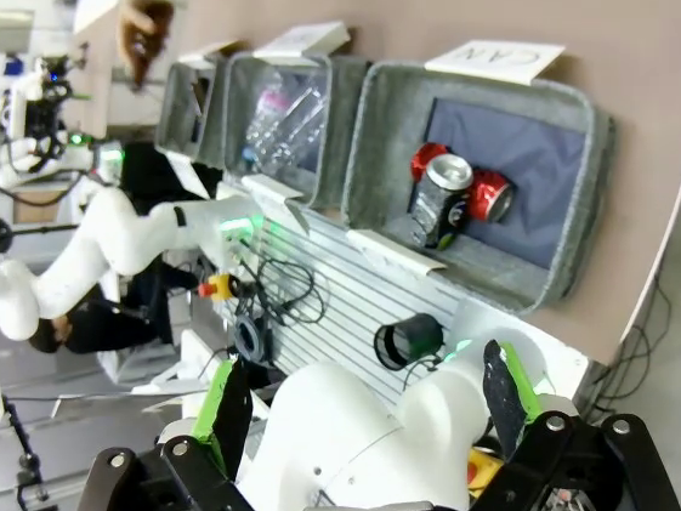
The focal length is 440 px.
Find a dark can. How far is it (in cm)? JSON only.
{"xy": [438, 214], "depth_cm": 49.4}
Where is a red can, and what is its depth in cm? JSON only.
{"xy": [492, 189], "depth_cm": 47.5}
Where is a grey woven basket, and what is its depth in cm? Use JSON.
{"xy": [401, 92], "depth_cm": 54.9}
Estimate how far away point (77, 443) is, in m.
2.879
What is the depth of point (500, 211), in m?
0.492
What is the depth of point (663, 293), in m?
1.121
